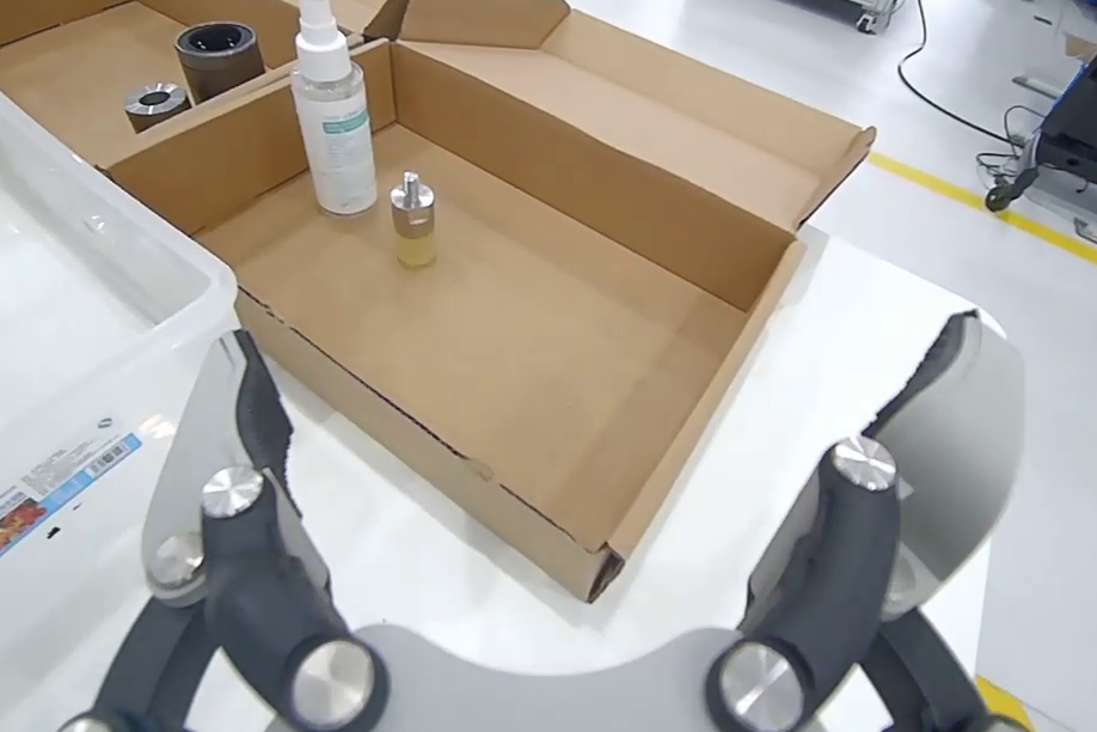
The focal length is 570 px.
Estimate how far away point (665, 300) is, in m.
0.367
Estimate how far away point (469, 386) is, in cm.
30.8
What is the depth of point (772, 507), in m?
0.287
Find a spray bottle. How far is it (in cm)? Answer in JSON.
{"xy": [332, 117], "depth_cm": 32.3}
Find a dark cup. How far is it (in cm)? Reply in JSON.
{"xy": [216, 59], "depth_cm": 36.8}
